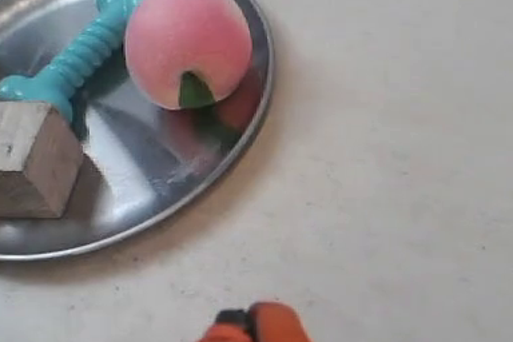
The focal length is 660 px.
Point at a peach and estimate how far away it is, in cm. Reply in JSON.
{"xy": [187, 42], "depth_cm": 38.6}
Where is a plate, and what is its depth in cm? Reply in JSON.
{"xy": [151, 156], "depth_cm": 40.6}
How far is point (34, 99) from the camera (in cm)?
40.3
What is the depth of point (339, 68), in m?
0.421
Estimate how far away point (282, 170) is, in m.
0.383
